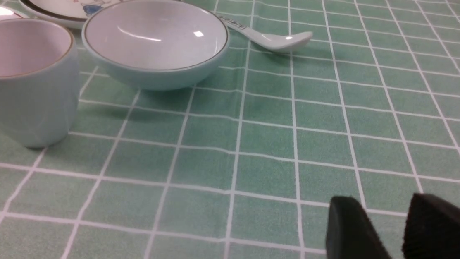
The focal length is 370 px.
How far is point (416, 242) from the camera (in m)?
0.108
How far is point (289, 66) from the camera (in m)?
0.408
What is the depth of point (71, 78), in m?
0.260
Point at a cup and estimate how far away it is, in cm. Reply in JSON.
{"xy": [23, 77], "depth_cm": 22.9}
